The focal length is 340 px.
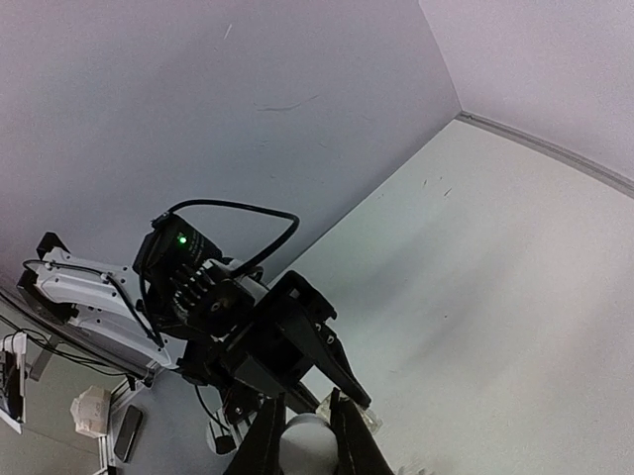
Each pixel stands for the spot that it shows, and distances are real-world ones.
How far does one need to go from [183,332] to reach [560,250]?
0.537m

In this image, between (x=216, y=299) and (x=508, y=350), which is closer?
(x=216, y=299)

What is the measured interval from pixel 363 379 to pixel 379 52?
612 mm

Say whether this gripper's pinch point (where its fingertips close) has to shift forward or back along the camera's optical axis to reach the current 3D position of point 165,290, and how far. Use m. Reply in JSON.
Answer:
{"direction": "forward", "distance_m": 0.163}

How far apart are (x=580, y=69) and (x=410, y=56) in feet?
1.190

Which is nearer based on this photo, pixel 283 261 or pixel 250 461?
pixel 250 461

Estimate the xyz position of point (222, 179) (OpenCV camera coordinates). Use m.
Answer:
(-0.165, -0.111, 0.624)

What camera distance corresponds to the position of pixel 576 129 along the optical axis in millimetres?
474

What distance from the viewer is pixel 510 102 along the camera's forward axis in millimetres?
591

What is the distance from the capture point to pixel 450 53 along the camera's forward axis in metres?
0.638

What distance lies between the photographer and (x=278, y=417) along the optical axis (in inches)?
3.18

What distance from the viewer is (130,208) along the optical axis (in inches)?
22.62

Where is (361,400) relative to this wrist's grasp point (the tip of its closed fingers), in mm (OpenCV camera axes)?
(30, 50, 102)

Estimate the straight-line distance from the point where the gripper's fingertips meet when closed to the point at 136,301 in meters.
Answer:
0.306

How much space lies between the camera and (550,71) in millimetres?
435

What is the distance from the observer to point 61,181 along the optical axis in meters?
0.494

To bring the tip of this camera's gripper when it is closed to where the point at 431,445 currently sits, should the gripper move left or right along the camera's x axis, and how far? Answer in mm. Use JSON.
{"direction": "right", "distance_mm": 162}

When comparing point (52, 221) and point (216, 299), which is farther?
point (52, 221)

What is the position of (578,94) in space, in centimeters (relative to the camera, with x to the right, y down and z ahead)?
(45.0, -24.1, 41.4)

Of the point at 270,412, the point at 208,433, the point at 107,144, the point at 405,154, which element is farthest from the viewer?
the point at 405,154

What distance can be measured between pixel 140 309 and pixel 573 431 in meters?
0.536

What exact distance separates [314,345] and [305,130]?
1.678 feet

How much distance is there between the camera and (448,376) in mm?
431

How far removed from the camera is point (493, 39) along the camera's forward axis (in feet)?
1.622

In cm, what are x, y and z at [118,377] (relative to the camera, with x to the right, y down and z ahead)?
(-54.9, 39.9, 81.8)

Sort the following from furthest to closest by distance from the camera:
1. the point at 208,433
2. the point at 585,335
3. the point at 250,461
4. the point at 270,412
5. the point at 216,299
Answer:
the point at 208,433 > the point at 585,335 > the point at 216,299 > the point at 270,412 > the point at 250,461

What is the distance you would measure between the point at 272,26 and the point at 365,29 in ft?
0.614
